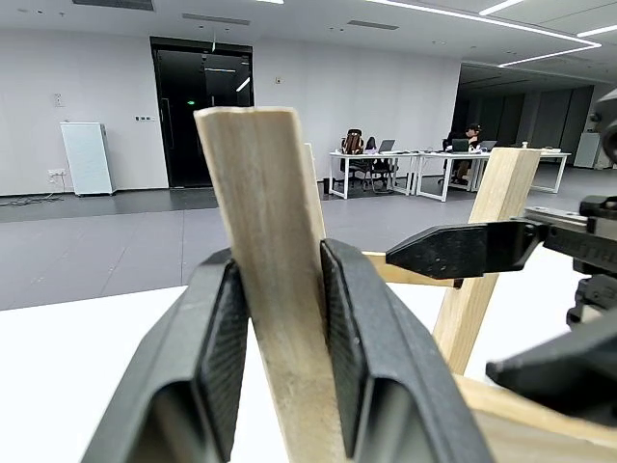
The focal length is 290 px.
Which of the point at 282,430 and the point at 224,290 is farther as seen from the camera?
the point at 282,430

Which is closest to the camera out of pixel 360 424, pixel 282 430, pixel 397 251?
pixel 360 424

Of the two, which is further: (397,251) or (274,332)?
(397,251)

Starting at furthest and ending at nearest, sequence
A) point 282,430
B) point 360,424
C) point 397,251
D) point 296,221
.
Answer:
point 397,251 → point 282,430 → point 296,221 → point 360,424

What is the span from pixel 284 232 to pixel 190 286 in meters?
0.028

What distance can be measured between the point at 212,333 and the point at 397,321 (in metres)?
0.039

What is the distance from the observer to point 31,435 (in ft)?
0.832

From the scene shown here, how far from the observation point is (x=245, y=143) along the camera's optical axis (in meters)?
0.076

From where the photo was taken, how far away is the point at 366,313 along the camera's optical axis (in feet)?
0.205

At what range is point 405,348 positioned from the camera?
58 mm

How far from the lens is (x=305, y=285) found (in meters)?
0.083

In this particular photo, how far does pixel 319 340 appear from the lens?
0.288 ft

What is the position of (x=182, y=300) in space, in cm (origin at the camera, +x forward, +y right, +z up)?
(6.8, -2.9, -1.4)

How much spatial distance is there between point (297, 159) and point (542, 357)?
0.097 m

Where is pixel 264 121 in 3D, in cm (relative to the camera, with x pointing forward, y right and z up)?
(7.5, -1.0, 3.1)

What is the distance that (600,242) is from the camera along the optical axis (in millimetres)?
134

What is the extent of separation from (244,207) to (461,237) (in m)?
0.131

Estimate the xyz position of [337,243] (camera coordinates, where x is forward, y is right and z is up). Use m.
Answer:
(0.087, 0.010, 0.000)

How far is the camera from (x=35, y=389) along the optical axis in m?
0.302

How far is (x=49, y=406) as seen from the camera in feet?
0.931

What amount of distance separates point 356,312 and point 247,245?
0.117 feet

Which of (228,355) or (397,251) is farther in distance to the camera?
(397,251)

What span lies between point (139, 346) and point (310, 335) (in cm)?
4.5
